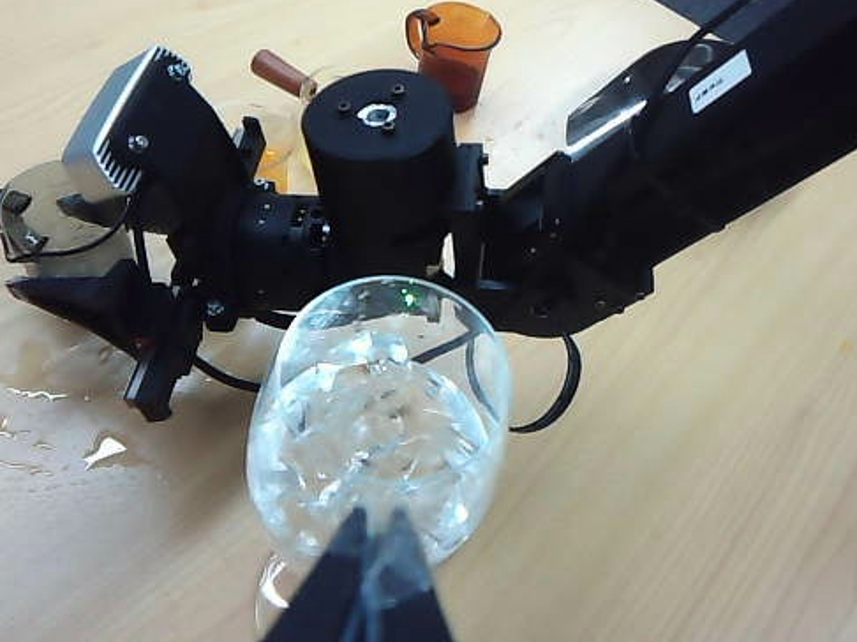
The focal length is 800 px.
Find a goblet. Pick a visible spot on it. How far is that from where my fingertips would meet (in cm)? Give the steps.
Where the fingertips would meet: at (374, 541), depth ≈ 9.5 cm
Goblet: at (381, 413), depth ≈ 23.4 cm
Ahead = object depth - fingertip depth = 23.4 - 9.5 = 13.9 cm
Right of the fingertips ≈ -1.1 cm
Down from the fingertips ≈ 1.9 cm
Total distance = √(ahead² + right² + down²) = √(13.9² + (-1.1)² + 1.9²) = 14.1 cm
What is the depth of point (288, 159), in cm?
53.9
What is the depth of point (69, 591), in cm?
34.8
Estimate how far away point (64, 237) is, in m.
0.396
